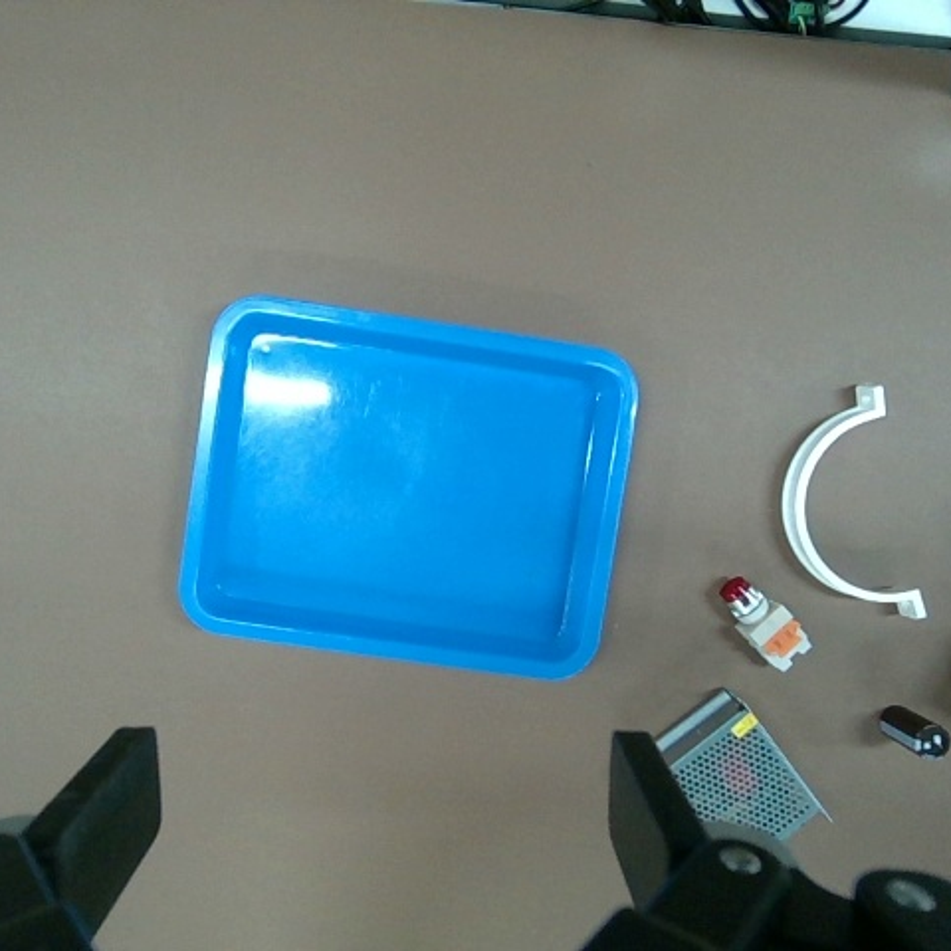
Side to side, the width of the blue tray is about 33.2 cm.
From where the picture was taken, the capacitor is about 61.5 cm away.
